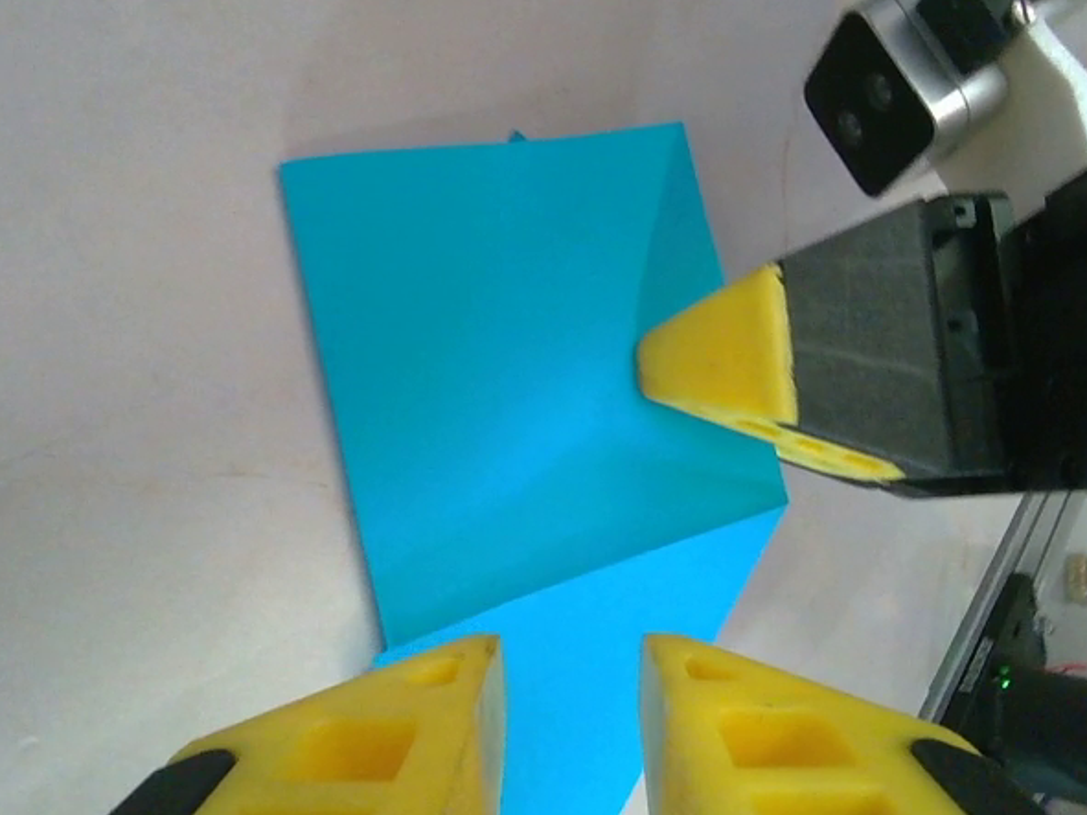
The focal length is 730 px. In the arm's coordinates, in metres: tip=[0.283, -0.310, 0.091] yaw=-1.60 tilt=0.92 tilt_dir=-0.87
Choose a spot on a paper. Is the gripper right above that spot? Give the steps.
Paper: at (488, 282)
Spot straight below the gripper: (314, 606)
Offset right in the image ≈ 0.030 m
Offset up in the image ≈ 0.070 m
Image right, in the arm's axes = (cos(yaw), sin(yaw)) = (cos(-1.60), sin(-1.60)) = (-0.029, -1.000)
Image up, in the arm's axes = (-sin(yaw), cos(yaw)) = (1.000, -0.029)
Move = offset right * image right + offset up * image up = 0.030 * (-0.029, -1.000) + 0.070 * (1.000, -0.029) = (0.069, -0.032) m
Target = tip + move = (0.283, -0.310) + (0.069, -0.032) = (0.352, -0.342) m
Distance to move = sqrt(0.069^2 + (-0.032)^2) = 0.076 m
Lined up (within 0.02 m)? 0.076 >= 0.02, so no
